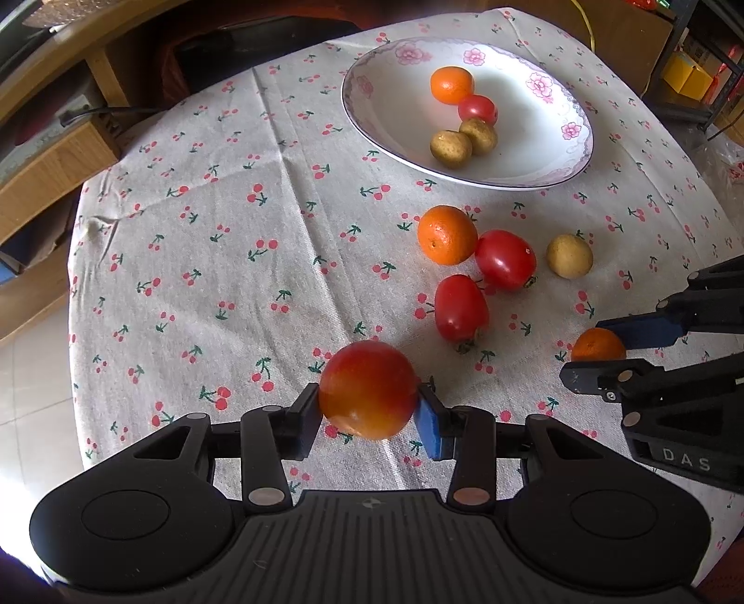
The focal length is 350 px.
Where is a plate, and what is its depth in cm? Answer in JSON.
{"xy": [546, 141], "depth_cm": 21.7}
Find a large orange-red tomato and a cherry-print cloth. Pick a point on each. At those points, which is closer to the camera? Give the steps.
Large orange-red tomato: at (368, 397), depth ≈ 12.9 cm
Cherry-print cloth: at (246, 242), depth ≈ 20.2 cm
Compare the depths: 12.9 < 20.2
Closer to the camera: large orange-red tomato
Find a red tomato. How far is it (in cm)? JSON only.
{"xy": [505, 259], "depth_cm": 17.0}
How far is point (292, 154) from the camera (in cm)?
22.3
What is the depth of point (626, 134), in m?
0.238
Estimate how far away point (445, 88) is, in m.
0.212
